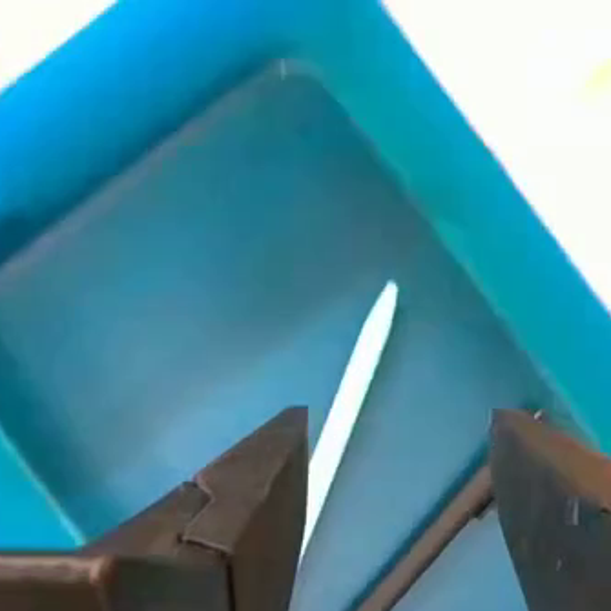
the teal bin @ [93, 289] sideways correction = left: 10.3 cm
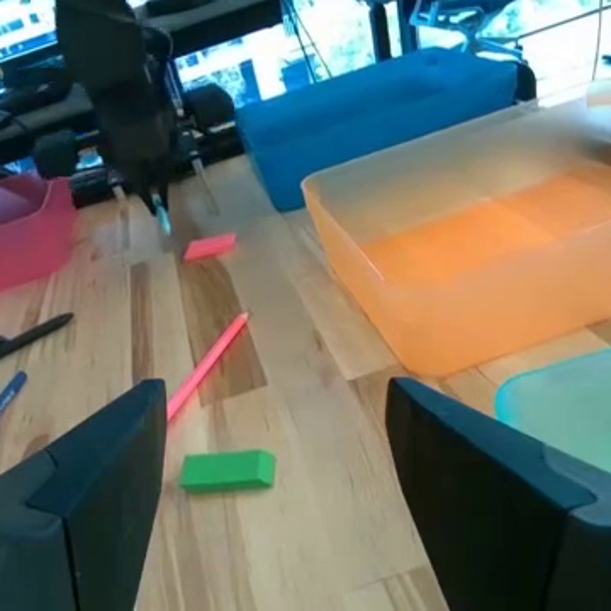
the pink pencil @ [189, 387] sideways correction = left: 3.9 cm
